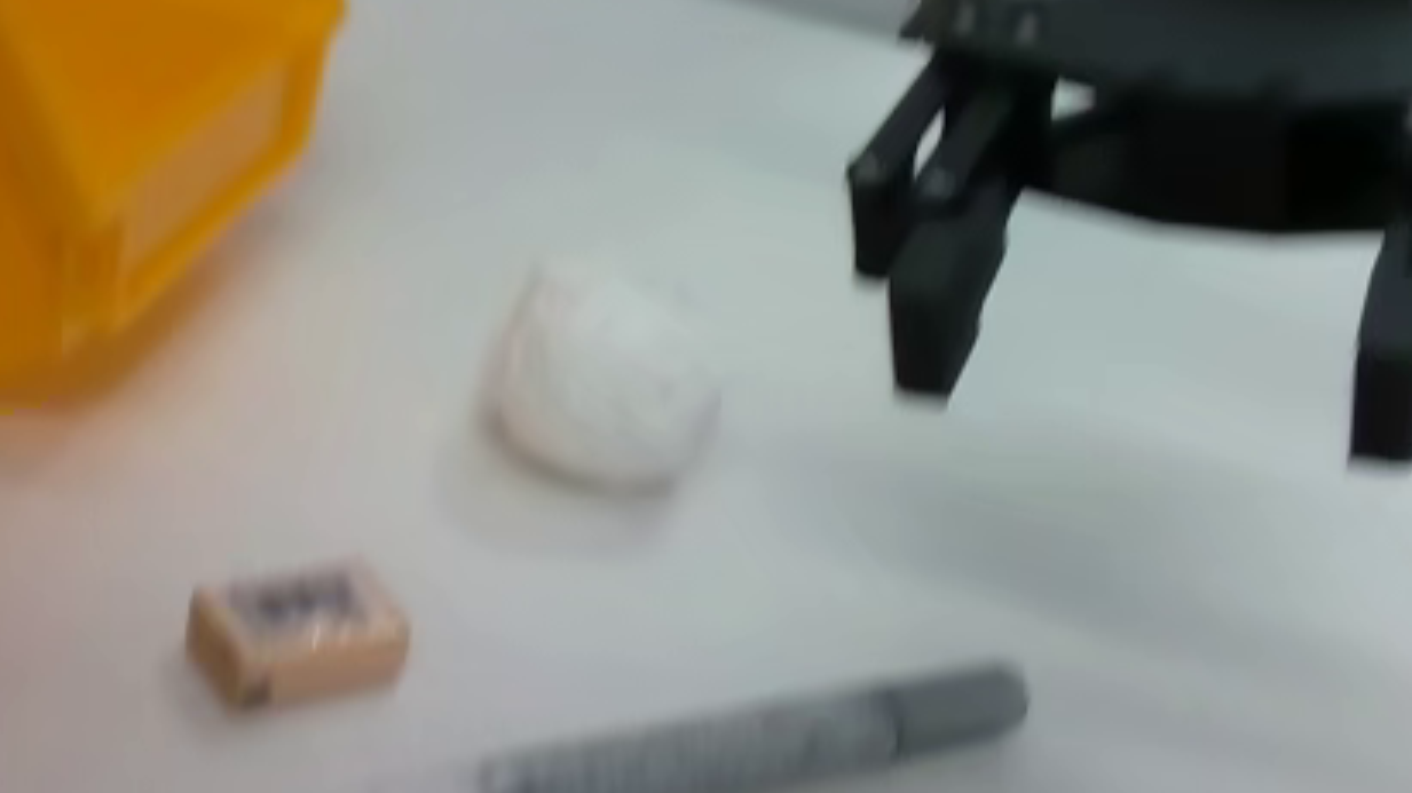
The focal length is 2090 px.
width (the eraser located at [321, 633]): 22 mm.
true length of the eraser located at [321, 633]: 36 mm.
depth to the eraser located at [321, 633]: 364 mm.
